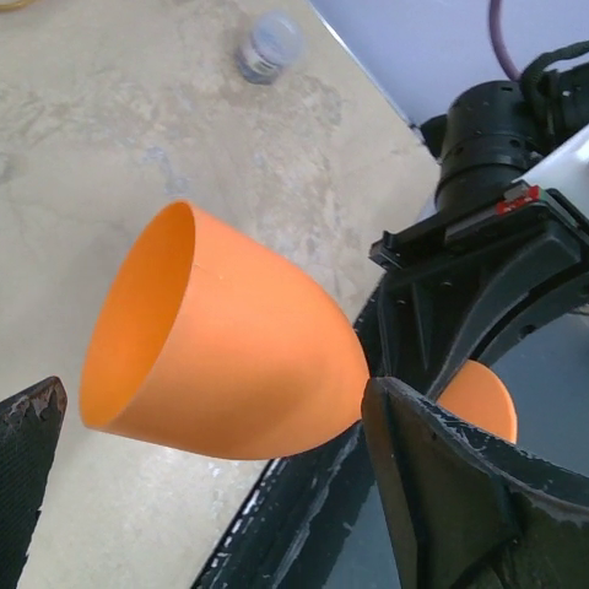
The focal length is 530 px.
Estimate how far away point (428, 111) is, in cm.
76.2
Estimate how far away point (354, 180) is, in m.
0.66
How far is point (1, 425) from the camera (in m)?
0.11
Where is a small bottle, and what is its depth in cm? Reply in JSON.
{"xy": [271, 48], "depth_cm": 57.4}
